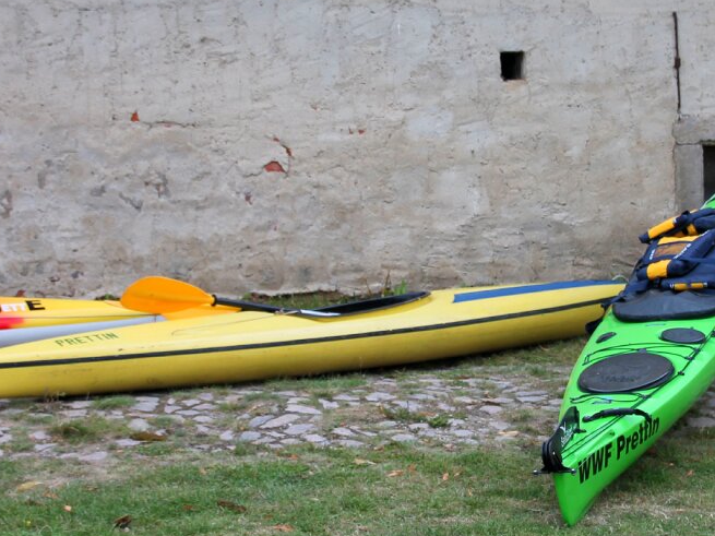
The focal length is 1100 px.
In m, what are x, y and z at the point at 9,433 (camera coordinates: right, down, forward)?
(-1.59, 0.76, 5.04)

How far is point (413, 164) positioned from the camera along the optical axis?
315 inches

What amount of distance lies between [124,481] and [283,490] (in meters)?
0.64

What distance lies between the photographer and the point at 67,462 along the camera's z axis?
4624mm

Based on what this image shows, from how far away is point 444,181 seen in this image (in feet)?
26.4

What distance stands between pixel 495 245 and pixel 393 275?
2.65 feet

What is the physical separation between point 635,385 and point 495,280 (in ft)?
12.8

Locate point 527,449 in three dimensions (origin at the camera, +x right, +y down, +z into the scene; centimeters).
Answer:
(74, 79, 474)

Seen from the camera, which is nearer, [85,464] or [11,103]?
[85,464]

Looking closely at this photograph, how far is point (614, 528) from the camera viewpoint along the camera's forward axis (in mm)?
3703

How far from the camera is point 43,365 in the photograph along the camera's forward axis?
18.2 feet

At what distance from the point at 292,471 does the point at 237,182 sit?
12.1 ft

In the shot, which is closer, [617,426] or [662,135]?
[617,426]

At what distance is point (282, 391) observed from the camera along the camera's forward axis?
580 cm

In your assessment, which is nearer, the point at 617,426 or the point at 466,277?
the point at 617,426

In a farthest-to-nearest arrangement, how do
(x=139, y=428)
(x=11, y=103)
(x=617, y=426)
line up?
(x=11, y=103) > (x=139, y=428) > (x=617, y=426)

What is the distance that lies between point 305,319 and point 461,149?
2.33 meters

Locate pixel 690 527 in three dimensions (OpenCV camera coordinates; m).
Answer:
(1.13, 0.88, 3.70)

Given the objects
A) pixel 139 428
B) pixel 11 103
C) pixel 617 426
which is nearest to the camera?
pixel 617 426

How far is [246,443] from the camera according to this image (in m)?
4.90

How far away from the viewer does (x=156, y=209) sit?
7.67 metres

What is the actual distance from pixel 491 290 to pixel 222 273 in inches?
77.0

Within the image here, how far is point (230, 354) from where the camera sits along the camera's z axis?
5936mm
